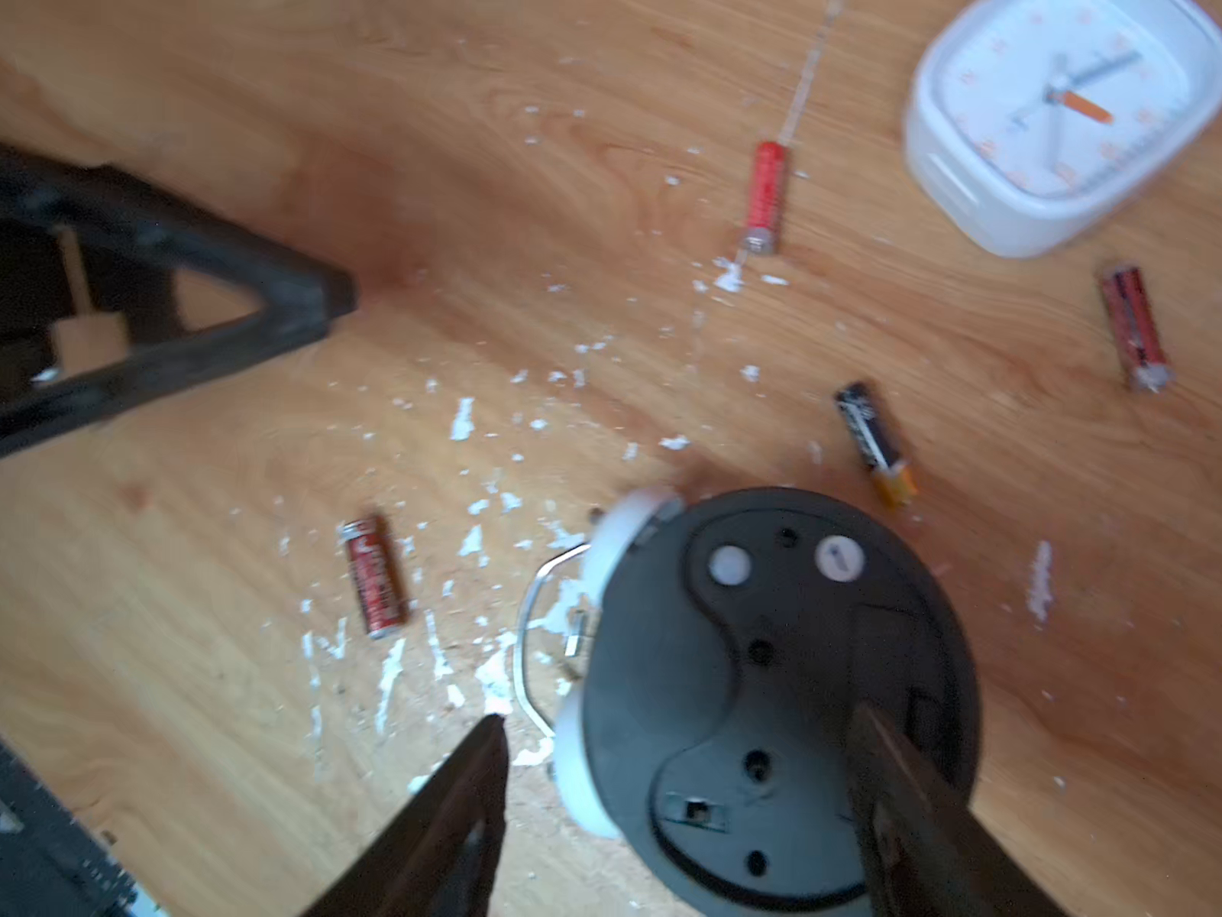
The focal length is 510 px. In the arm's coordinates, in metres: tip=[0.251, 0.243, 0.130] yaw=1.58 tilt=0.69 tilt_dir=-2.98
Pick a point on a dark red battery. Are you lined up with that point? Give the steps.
Dark red battery: pixel (768, 173)
Going straight down, the gripper lands at: (712, 676)
Gap right in the picture ~ 0.023 m
Gap up in the picture ~ 0.194 m
Picture right, in the arm's axes = (cos(yaw), sin(yaw)) = (cos(1.58), sin(1.58)) = (-0.009, 1.000)
Picture up, in the arm's axes = (-sin(yaw), cos(yaw)) = (-1.000, -0.009)
Move = gap right * picture right + gap up * picture up = 0.023 * (-0.009, 1.000) + 0.194 * (-1.000, -0.009) = (-0.194, 0.021) m
Goal = tip + move = (0.251, 0.243) + (-0.194, 0.021) = (0.057, 0.264) m
Distance to move = sqrt((-0.194)**2 + 0.021**2) = 0.195 m
Lined up (within 0.02 m)? 0.195 >= 0.02, so no
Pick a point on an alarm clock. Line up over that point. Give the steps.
Alarm clock: pixel (1063, 93)
Going straight down, the gripper lands at: (712, 676)
Gap right in the picture ~ 0.135 m
Gap up in the picture ~ 0.198 m
Picture right, in the arm's axes = (cos(yaw), sin(yaw)) = (cos(1.58), sin(1.58)) = (-0.009, 1.000)
Picture up, in the arm's axes = (-sin(yaw), cos(yaw)) = (-1.000, -0.009)
Move = gap right * picture right + gap up * picture up = 0.135 * (-0.009, 1.000) + 0.198 * (-1.000, -0.009) = (-0.199, 0.133) m
Goal = tip + move = (0.251, 0.243) + (-0.199, 0.133) = (0.052, 0.376) m
Distance to move = sqrt((-0.199)**2 + 0.133**2) = 0.239 m
Lined up already (within 0.02 m)? 0.239 >= 0.02, so no
